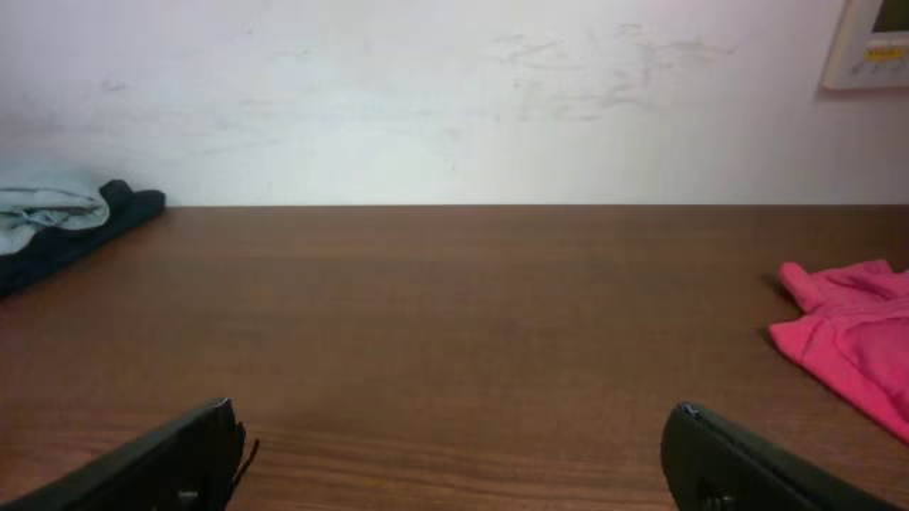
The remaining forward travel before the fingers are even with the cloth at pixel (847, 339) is 8 in.
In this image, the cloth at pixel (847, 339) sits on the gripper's right.
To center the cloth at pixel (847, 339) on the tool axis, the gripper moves 12 in right and 5 in down.
